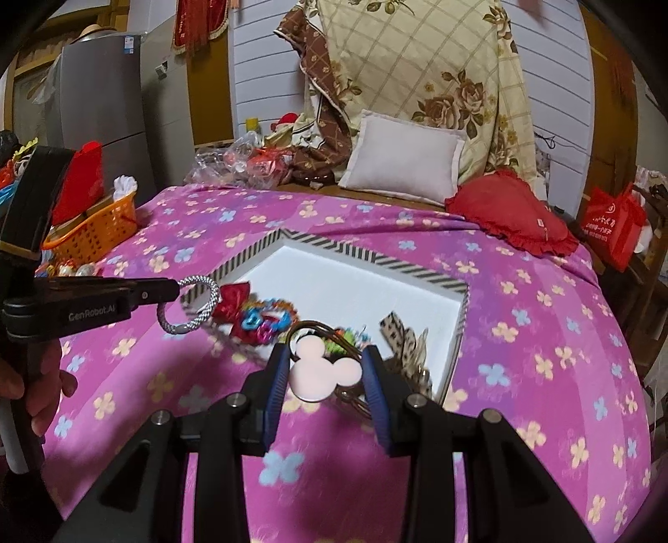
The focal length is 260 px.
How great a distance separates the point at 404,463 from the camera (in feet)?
0.57

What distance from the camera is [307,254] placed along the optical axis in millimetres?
436

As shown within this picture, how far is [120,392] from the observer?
219 mm

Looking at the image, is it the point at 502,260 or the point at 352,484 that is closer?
the point at 352,484

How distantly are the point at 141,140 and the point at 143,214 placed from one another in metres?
0.87

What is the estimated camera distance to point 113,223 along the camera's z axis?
495 mm

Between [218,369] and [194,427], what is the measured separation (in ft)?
0.71

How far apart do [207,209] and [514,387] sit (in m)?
0.79

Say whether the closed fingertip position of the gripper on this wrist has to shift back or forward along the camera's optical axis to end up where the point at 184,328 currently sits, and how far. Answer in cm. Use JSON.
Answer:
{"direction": "forward", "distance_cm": 3.9}

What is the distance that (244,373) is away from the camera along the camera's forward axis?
256 mm

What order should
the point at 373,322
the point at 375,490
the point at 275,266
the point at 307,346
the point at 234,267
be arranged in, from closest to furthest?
the point at 307,346
the point at 375,490
the point at 373,322
the point at 234,267
the point at 275,266

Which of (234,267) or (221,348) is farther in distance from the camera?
(234,267)

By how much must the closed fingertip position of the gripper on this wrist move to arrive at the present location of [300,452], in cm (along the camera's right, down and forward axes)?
(-2.0, 11.0, 6.1)

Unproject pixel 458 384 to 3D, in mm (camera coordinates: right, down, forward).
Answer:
(147, 107, 234)

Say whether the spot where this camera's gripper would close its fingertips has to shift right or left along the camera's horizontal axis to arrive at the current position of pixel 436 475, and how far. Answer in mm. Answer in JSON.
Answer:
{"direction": "right", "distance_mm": 25}

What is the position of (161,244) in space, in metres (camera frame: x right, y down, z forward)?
(-0.380, -0.098, 0.512)

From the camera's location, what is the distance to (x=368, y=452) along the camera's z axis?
0.19 m

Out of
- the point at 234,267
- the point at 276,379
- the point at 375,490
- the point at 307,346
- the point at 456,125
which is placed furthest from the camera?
the point at 456,125

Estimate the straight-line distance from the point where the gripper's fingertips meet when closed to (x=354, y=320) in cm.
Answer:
19.0

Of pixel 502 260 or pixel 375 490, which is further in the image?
pixel 502 260

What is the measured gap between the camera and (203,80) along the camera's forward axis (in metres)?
0.96

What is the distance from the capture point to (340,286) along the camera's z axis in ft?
1.21

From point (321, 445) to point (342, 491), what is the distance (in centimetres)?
4.8

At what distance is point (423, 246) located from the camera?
464 mm

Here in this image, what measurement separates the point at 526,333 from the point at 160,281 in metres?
0.44

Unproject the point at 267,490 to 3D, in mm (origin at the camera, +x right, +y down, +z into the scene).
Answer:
(-46, 171, 160)

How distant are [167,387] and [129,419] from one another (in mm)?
66
